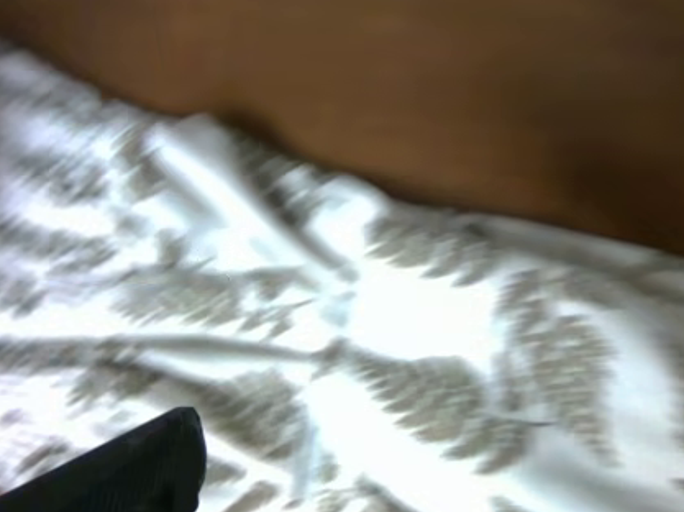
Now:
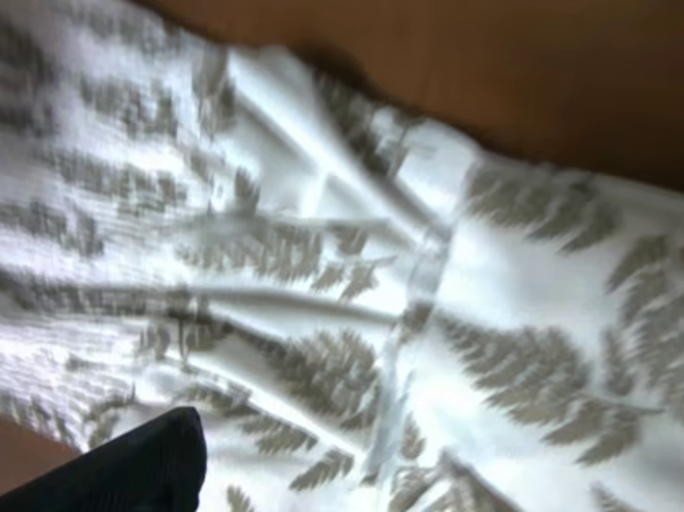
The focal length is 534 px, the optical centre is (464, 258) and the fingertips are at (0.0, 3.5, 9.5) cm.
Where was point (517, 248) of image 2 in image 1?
[415, 286]
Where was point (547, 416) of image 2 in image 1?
[448, 434]
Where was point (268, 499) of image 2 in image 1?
out of view
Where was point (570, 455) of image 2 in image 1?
[469, 467]
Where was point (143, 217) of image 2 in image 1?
[74, 276]
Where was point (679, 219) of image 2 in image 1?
[560, 252]
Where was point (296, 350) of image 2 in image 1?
[221, 389]
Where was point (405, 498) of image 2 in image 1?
out of view
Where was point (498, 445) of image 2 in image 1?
[406, 463]
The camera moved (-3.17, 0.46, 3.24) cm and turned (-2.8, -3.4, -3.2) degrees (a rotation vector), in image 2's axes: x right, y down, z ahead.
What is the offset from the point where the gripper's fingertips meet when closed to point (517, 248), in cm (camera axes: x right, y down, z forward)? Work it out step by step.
In image 1: (415, 286)
Lens distortion: small
With the camera's turn undone = (415, 286) rotated by (2.8, 3.4, 3.2) degrees = (446, 258)
Parallax in x = 446 - 517 = -71 px
Pixels from centre = 446 - 464 = -18 px
Depth = (focal length × move right - pixels from centre × move ahead) / parallax = (534 × (-3.17) - (-18) × 3.24) / (-71) = (-1692.78 - (-58.32)) / (-71) = -1634.46 / (-71) = 23.0 cm
Right of the camera = (x - centre x) × depth / focal length = (517 - 464) × 23.0 / 534 = 2.3 cm
Down from the camera = (y - centre y) × depth / focal length = (248 - 258) × 23.0 / 534 = -0.4 cm
Offset = (right, down, depth) - fingertips = (2.3, -0.4, 23.0) - (0.0, 3.5, 9.5) = (2.3, -3.9, 13.5) cm
If I closed now, would that point be between the fingertips? no
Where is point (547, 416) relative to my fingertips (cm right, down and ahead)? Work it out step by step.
In image 1: (448, 434)
Lens distortion: small
With the camera's turn undone = (448, 434) rotated by (2.8, 3.4, 3.2) degrees = (471, 405)
Parallax in x = 471 - 547 = -76 px
Pixels from centre = 471 - 464 = 7 px
Depth = (focal length × move right - pixels from centre × move ahead) / parallax = (534 × (-3.17) - 7 × 3.24) / (-76) = (-1692.78 - 22.68) / (-76) = -1715.46 / (-76) = 22.6 cm
Right of the camera = (x - centre x) × depth / focal length = (547 - 464) × 22.6 / 534 = 3.5 cm
Down from the camera = (y - centre y) × depth / focal length = (416 - 258) × 22.6 / 534 = 6.7 cm
Offset = (right, down, depth) - fingertips = (3.5, 6.7, 22.6) - (0.0, 3.5, 9.5) = (3.5, 3.2, 13.1) cm
If I closed now, would that point be between the fingertips? no
